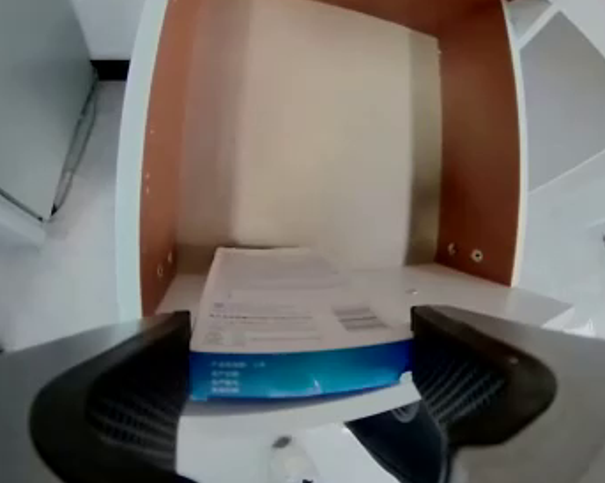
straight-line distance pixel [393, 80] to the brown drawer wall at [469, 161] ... 11 cm.
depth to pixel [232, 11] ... 18 cm.
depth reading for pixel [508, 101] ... 18 cm.
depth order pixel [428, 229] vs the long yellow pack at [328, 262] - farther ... Long yellow pack not found.
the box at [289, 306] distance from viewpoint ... 11 cm.
